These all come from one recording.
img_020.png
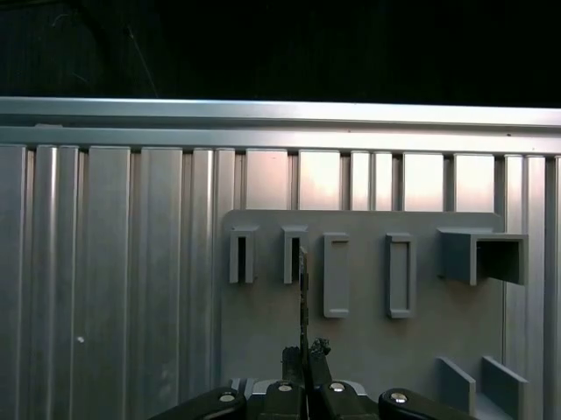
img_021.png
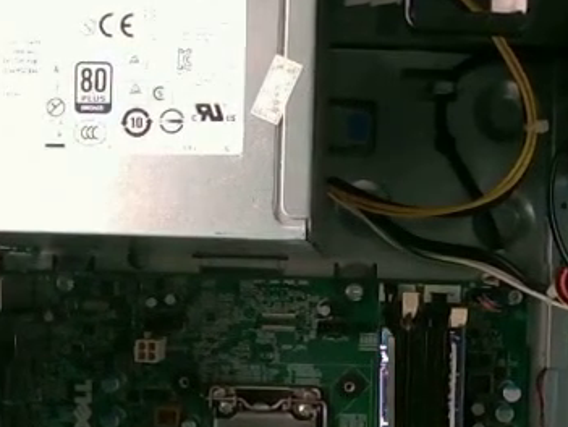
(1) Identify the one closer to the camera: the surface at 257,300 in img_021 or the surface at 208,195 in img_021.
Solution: the surface at 208,195 in img_021
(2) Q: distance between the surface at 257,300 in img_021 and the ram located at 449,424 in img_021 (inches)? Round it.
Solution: about 4 inches
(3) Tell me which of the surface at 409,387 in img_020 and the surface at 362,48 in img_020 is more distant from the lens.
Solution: the surface at 362,48 in img_020
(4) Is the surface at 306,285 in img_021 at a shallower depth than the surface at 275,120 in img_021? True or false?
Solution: false
